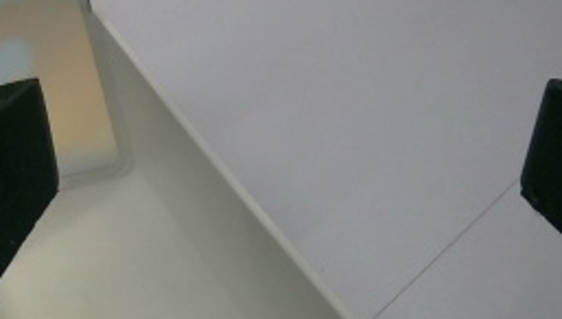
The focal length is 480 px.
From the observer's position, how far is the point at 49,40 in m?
0.193

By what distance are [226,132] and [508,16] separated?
245mm

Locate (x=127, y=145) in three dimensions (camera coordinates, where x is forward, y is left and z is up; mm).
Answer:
(244, 80, 8)

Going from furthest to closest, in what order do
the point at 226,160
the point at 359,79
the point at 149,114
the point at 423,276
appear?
the point at 359,79
the point at 226,160
the point at 423,276
the point at 149,114

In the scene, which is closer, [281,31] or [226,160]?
[226,160]

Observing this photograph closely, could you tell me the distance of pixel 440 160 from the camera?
28.5 cm

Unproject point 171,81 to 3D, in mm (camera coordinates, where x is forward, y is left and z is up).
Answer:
(301, 71, 50)

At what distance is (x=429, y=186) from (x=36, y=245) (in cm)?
21.0

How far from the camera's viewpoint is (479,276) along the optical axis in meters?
0.246

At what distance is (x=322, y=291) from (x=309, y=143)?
0.506 feet

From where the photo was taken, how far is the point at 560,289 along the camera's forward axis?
0.245 meters

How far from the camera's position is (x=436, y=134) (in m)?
0.295

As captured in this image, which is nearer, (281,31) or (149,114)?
(149,114)

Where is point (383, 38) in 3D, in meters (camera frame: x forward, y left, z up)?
(0.342, -0.074, 0.088)

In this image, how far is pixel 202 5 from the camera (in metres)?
0.346

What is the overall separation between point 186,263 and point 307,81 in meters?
0.143

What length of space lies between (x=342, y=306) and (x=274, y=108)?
17.9 centimetres

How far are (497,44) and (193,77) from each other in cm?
22.1

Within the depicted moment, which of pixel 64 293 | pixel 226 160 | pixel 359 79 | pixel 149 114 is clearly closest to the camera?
pixel 149 114

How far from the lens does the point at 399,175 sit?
0.275 m

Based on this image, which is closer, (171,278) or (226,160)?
(171,278)

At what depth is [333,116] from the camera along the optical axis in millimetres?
296

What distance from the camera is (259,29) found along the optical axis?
33.6 centimetres
